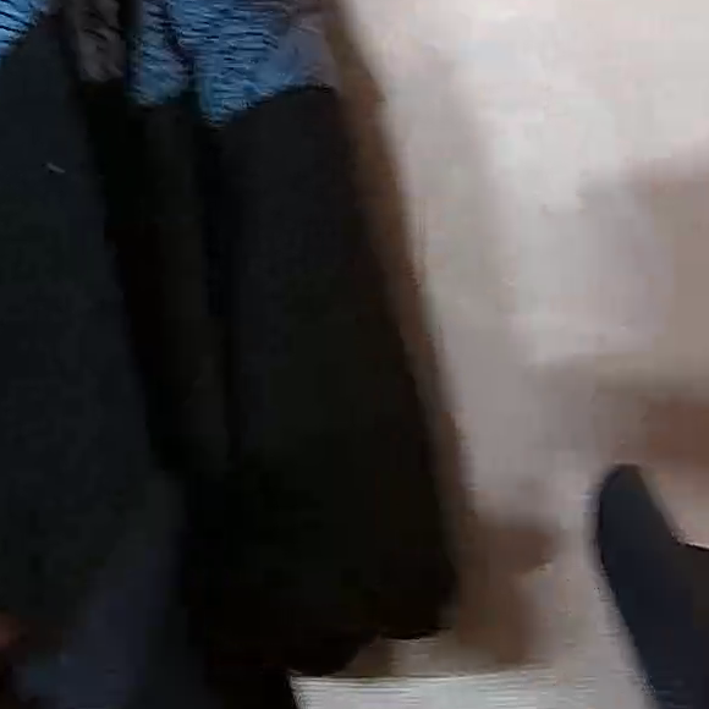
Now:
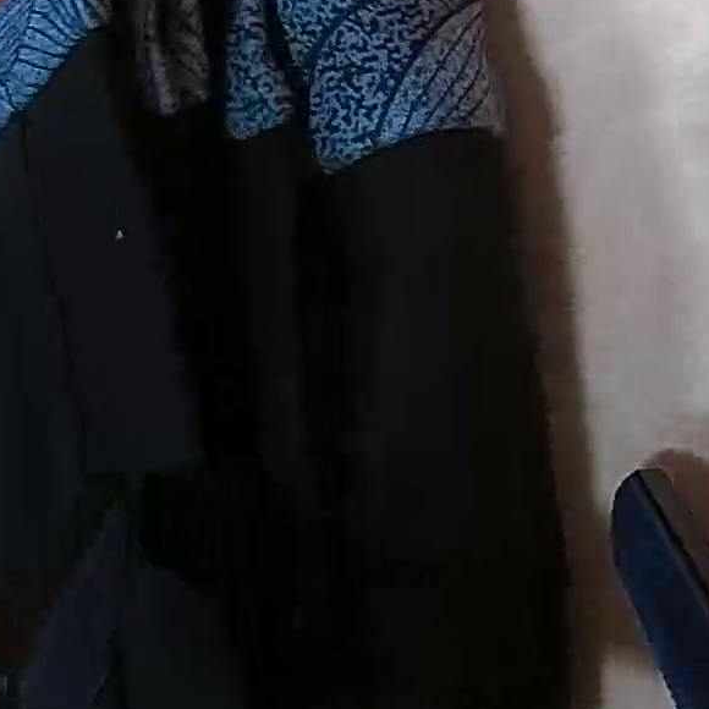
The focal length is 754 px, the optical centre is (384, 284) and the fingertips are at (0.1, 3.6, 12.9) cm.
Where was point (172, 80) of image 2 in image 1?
[98, 58]
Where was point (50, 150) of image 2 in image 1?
out of view
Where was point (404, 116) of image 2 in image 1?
[276, 77]
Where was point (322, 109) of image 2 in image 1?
[210, 78]
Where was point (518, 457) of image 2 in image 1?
[382, 343]
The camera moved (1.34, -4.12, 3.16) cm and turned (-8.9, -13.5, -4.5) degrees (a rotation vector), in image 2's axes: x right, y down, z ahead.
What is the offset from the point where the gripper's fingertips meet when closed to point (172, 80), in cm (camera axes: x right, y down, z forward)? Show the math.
In image 1: (98, 58)
Lens distortion: too large to triangulate
Depth ≈ 11.4 cm
Right of the camera ≈ -3.4 cm
Down from the camera ≈ -3.3 cm
From the fingertips = (right, down, depth) - fingertips = (-3.4, -3.3, 11.4) - (0.1, 3.6, 12.9) = (-3.5, -6.9, -1.5) cm
If I closed now, would that point be between the fingertips? no
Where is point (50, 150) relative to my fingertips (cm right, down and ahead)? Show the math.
In image 1: out of view, so can't triangulate
Depth ≈ 12.0 cm
Right of the camera ≈ -5.8 cm
Down from the camera ≈ -2.3 cm
From the fingertips = (right, down, depth) - fingertips = (-5.8, -2.3, 12.0) - (0.1, 3.6, 12.9) = (-5.9, -5.9, -0.9) cm
If I closed now, would that point be between the fingertips? no
